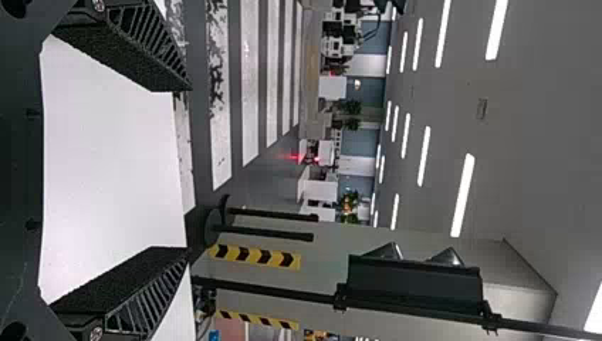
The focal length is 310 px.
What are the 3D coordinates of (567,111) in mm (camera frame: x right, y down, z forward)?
(2009, -435, 2303)

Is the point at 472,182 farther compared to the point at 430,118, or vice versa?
the point at 430,118

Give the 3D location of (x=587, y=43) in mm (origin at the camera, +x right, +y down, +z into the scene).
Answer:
(2031, -894, 2174)

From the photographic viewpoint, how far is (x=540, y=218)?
250.0cm

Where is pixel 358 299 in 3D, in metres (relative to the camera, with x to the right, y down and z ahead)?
(0.315, 0.716, 1.689)

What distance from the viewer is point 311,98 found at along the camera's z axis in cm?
721.7

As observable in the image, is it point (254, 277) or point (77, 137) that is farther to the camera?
point (254, 277)

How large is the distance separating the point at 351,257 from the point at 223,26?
209.8 centimetres

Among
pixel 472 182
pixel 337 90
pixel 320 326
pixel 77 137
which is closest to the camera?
pixel 77 137

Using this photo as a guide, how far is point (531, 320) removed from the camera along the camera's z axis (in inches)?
90.68

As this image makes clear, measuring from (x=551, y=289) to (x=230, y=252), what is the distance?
249.7 cm

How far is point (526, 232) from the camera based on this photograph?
268.0 cm

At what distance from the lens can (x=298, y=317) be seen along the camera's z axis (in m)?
2.669

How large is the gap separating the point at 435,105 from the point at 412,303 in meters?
5.105

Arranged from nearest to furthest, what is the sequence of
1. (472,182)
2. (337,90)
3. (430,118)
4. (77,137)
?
(77,137), (472,182), (430,118), (337,90)

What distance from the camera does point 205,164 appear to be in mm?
2470

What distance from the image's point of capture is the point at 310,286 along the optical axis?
259.9 cm

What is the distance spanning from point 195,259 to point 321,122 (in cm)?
513.8

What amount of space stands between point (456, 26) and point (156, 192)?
5.868m

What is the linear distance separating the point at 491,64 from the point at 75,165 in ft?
14.159

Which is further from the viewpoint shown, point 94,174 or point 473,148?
point 473,148

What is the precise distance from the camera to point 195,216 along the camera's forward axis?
2366 mm

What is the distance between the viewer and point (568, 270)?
2152 millimetres
